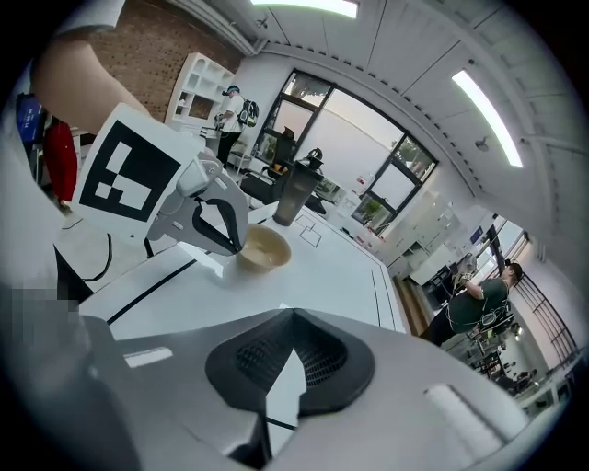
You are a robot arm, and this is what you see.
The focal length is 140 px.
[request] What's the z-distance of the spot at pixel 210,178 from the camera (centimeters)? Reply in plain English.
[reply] The depth of the spot at pixel 210,178 is 11.4 centimeters.
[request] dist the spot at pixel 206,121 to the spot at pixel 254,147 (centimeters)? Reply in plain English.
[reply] From the spot at pixel 206,121 to the spot at pixel 254,147 it is 112.4 centimeters.
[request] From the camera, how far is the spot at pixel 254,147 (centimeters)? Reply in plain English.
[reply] Relative to the camera, the spot at pixel 254,147 sits at a depth of 268.8 centimeters.
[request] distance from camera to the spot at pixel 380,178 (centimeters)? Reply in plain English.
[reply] The distance between the lens and the spot at pixel 380,178 is 247.9 centimeters.
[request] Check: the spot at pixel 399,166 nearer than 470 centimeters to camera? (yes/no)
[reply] yes
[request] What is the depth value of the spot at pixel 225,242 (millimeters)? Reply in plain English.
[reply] Along the camera's viewing axis, the spot at pixel 225,242 is 176 millimeters out.
